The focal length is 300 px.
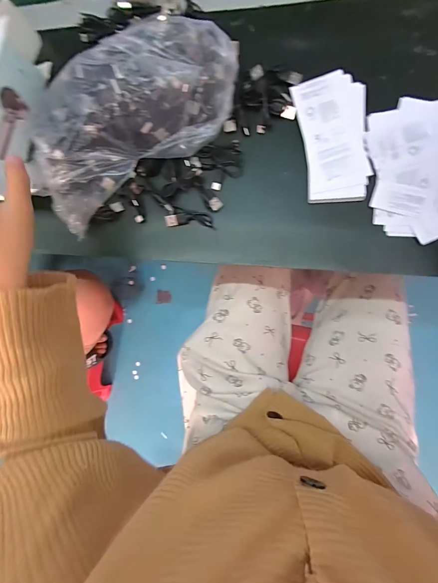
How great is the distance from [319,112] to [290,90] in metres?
0.042

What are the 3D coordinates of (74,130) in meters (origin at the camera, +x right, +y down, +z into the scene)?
(-0.147, -0.164, 0.310)

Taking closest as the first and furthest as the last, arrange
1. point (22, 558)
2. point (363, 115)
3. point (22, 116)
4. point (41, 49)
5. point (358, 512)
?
point (22, 558) < point (358, 512) < point (363, 115) < point (22, 116) < point (41, 49)

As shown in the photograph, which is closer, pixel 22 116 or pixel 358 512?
pixel 358 512

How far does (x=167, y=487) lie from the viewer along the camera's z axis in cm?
25.6

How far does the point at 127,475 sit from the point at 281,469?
16.6 cm

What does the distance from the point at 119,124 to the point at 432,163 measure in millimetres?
326

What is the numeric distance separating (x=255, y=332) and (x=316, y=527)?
10.97 inches

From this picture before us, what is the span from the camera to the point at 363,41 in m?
0.334

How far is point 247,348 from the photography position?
1.554 ft

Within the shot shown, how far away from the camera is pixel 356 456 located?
37.1cm

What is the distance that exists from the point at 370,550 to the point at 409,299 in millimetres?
940

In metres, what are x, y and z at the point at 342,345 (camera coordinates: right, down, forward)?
(0.200, 0.088, 0.493)

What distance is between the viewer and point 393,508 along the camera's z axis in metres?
0.247

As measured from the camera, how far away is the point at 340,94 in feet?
1.070

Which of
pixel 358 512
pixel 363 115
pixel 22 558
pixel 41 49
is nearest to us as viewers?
pixel 22 558

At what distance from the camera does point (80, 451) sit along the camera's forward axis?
0.303m

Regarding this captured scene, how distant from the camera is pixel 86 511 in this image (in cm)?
25.4

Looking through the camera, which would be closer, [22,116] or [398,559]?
[398,559]

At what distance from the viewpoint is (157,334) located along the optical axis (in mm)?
1172

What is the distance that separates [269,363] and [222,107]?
36.0cm

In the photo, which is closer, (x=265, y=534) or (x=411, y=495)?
(x=265, y=534)

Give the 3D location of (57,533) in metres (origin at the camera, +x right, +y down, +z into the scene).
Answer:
(-0.118, 0.177, 0.223)
